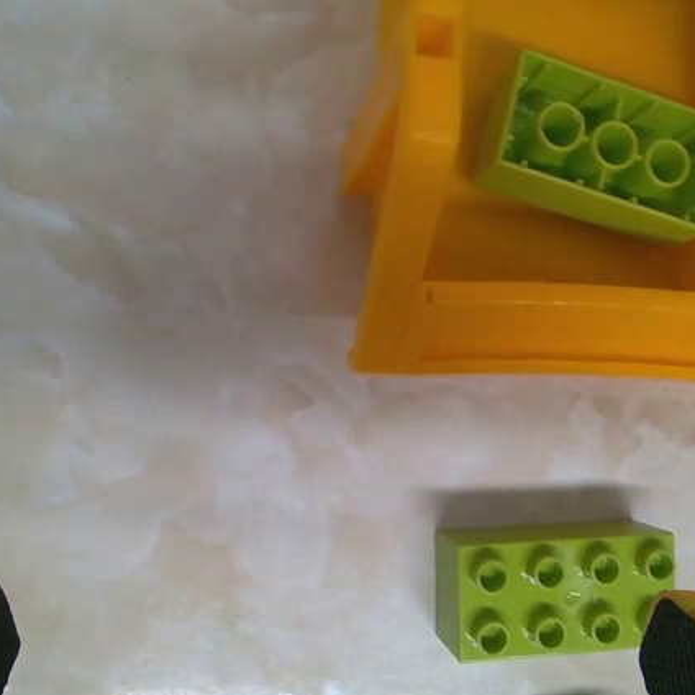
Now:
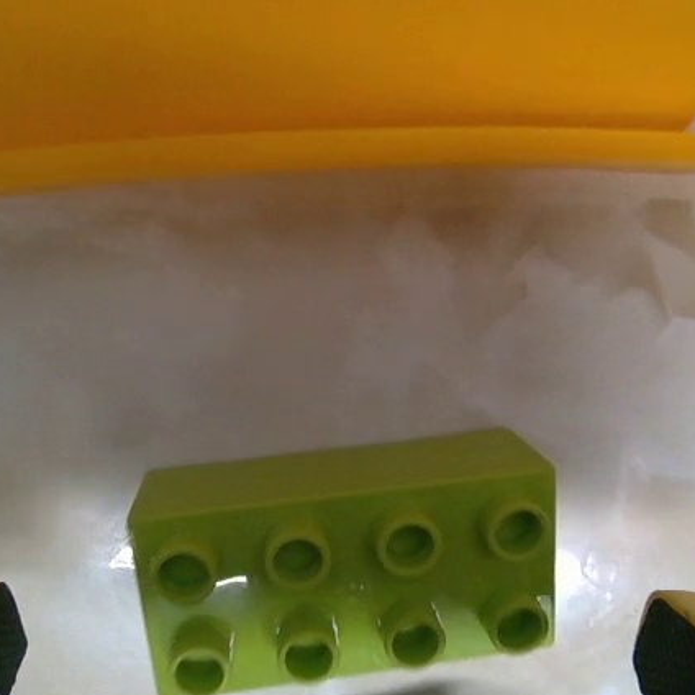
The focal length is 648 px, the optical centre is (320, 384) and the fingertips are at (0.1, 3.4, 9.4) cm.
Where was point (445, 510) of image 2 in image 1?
[621, 552]
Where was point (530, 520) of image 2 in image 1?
[664, 562]
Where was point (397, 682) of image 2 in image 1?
[566, 686]
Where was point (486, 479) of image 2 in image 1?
[642, 537]
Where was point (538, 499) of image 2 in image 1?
[669, 550]
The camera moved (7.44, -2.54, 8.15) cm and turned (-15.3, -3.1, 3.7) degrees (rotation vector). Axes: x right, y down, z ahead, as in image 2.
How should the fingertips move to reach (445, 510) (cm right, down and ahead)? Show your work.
Match in image 1: (621, 552)
Lens distortion: small
Without the rotation = (621, 552) rotated by (15.3, 3.1, -3.7) degrees = (660, 357)
Disparity in x = 660 - 445 = 215 px
Pixels from centre = 660 - 320 = 340 px
Depth = (focal length × move right - pixels from centre × move ahead) / disparity = (648 × 7.44 - 340 × 8.15) / 215 = (4821.12 - 2771) / 215 = 2050.12 / 215 = 9.5 cm
Right of the camera = (x - centre x) × depth / focal length = (445 - 320) × 9.5 / 648 = 1.8 cm
Down from the camera = (y - centre y) × depth / focal length = (510 - 384) × 9.5 / 648 = 1.8 cm
Offset = (right, down, depth) - fingertips = (1.8, 1.8, 9.5) - (0.1, 3.4, 9.4) = (1.7, -1.6, 0.1) cm
Is that point where the fingertips would close? maybe
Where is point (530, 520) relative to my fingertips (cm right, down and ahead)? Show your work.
Match in image 1: (664, 562)
Lens distortion: small
Without the rotation = (664, 562) rotated by (15.3, 3.1, -3.7) degrees = (704, 364)
Disparity in x = 704 - 530 = 174 px
Pixels from centre = 704 - 320 = 384 px
Depth = (focal length × move right - pixels from centre × move ahead) / disparity = (648 × 7.44 - 384 × 8.15) / 174 = (4821.12 - 3129.6) / 174 = 1691.52 / 174 = 9.7 cm
Right of the camera = (x - centre x) × depth / focal length = (530 - 320) × 9.7 / 648 = 3.1 cm
Down from the camera = (y - centre y) × depth / focal length = (520 - 384) × 9.7 / 648 = 2.0 cm
Offset = (right, down, depth) - fingertips = (3.1, 2.0, 9.7) - (0.1, 3.4, 9.4) = (3.0, -1.4, 0.3) cm
Is that point where the fingertips would close? maybe
